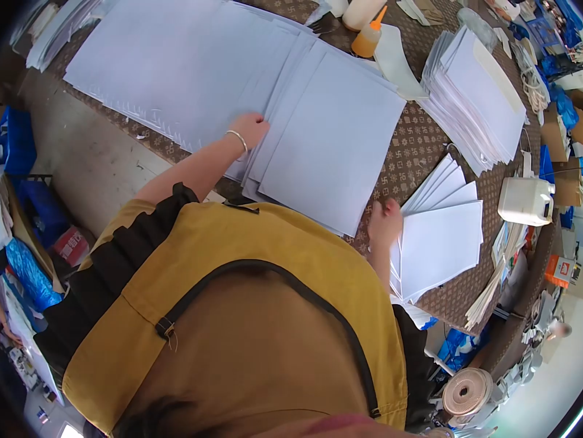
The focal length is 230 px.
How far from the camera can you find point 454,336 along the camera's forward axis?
5.040ft

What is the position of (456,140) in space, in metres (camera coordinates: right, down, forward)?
(0.569, -0.269, 0.584)

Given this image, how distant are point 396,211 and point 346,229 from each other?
132 millimetres

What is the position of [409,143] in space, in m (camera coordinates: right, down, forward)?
(0.347, -0.223, 0.568)

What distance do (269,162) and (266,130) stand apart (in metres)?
0.069

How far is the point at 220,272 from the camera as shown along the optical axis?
0.172m

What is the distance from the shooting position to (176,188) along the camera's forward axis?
0.721 ft

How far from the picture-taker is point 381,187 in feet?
1.858

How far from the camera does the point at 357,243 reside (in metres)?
0.573

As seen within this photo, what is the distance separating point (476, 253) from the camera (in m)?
0.646

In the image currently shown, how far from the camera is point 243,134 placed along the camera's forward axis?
1.258ft

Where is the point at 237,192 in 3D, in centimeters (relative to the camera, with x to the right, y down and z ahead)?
(-12.7, -6.0, 50.9)

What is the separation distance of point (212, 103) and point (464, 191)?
0.811 meters

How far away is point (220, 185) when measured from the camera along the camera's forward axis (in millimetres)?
509

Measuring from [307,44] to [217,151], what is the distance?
39.5 centimetres

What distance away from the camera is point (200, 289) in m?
0.159

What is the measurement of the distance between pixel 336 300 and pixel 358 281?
41 millimetres

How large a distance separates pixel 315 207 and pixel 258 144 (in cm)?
19.0
